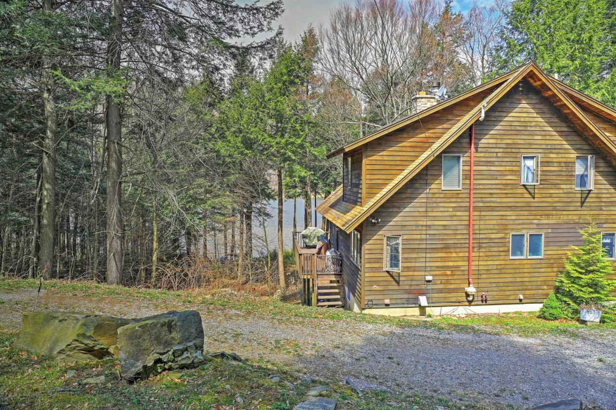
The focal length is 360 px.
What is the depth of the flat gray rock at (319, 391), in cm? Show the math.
Edge pixels: (307, 393), (329, 388)
Actual span: about 31.3 cm
Apparent span = sqrt((329 - 307)^2 + (393 - 388)^2) = 23 px
Depth = focal length * actual span / apparent span = 360 * 31.3 / 23 = 489.9 cm
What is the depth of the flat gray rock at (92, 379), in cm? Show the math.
Edge pixels: (83, 382), (105, 377)
Actual span: about 29.7 cm
Apparent span = sqrt((105 - 83)^2 + (382 - 377)^2) = 23 px
Depth = focal length * actual span / apparent span = 360 * 29.7 / 23 = 464.9 cm
